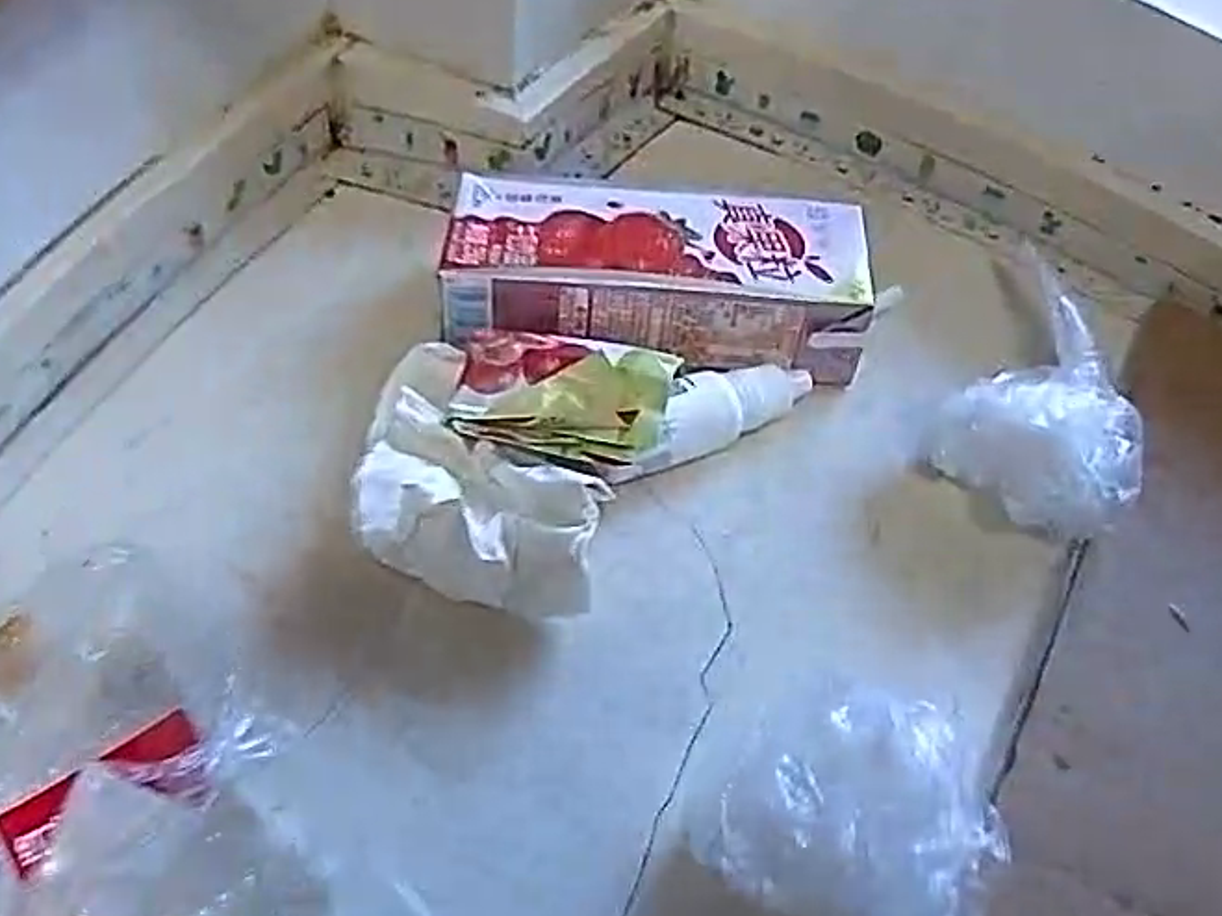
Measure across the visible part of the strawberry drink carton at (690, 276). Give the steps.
True span ≈ 13.5 cm
Endpoints: (443, 248), (874, 298)
Apparent span = sqrt((874 - 443)^2 + (298 - 248)^2) = 434 px
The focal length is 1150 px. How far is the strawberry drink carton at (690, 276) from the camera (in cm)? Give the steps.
Depth = focal length * true span / apparent span = 1150 * 13.5 / 434 = 35.8 cm
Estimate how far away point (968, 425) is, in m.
0.329
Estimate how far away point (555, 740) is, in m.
0.301
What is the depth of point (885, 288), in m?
0.403
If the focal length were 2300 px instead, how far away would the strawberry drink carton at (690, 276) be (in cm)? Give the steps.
Depth = focal length * true span / apparent span = 2300 * 13.5 / 434 = 71.5 cm
